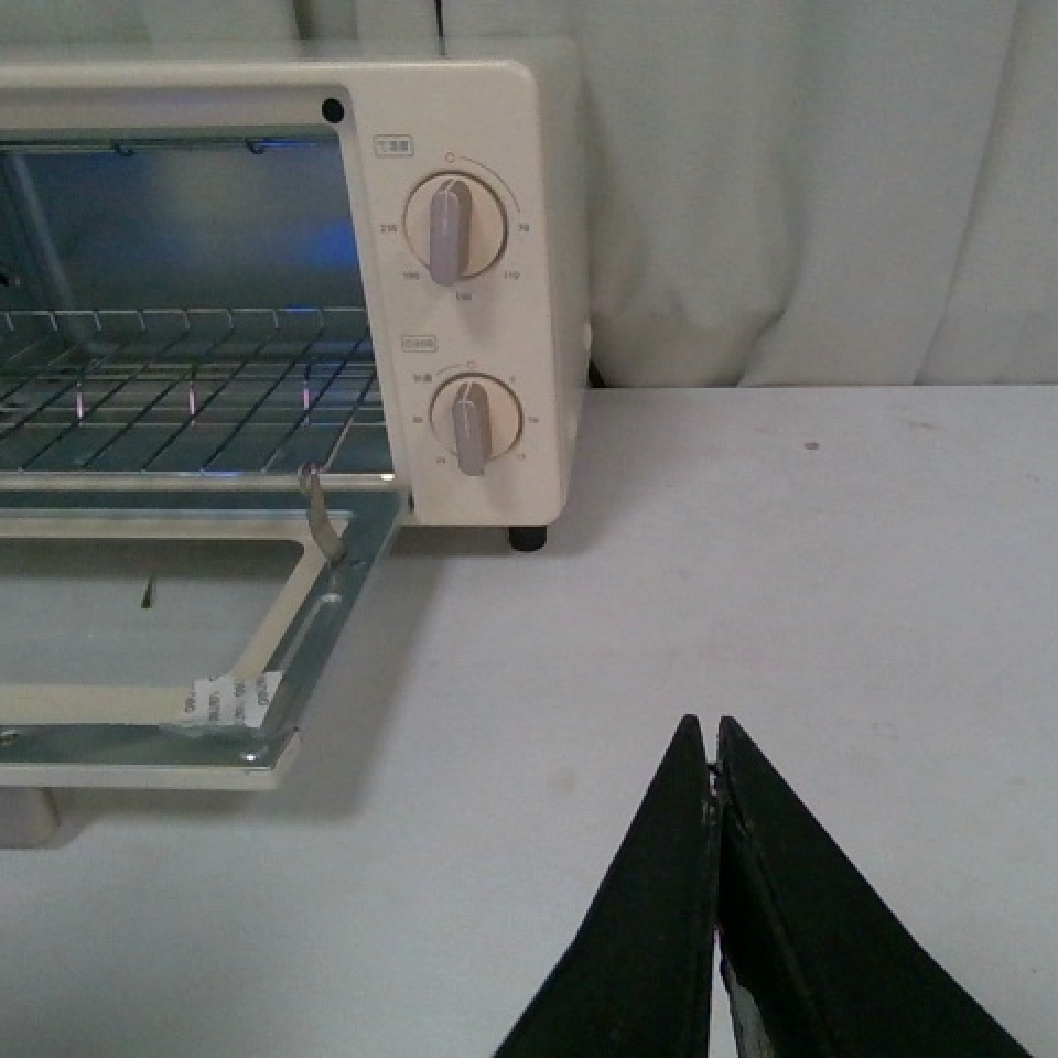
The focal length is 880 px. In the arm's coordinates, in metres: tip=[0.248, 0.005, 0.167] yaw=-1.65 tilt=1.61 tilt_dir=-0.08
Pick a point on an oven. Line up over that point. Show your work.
Oven: at (492, 265)
Where the gripper would land: below the picture
Offset right in the picture: about -0.053 m
Offset up in the picture: about 0.249 m
Picture right, in the arm's axes = (cos(yaw), sin(yaw)) = (cos(-1.65), sin(-1.65)) = (-0.079, -0.997)
Picture up, in the arm's axes = (-sin(yaw), cos(yaw)) = (0.997, -0.079)
Move = offset right * picture right + offset up * picture up = -0.053 * (-0.079, -0.997) + 0.249 * (0.997, -0.079) = (0.252, 0.033) m
Goal = tip + move = (0.248, 0.005) + (0.252, 0.033) = (0.500, 0.038) m
Distance to move = sqrt(0.252^2 + 0.033^2) = 0.254 m
Lined up to begin with (within 0.02 m)? 0.254 >= 0.02, so no
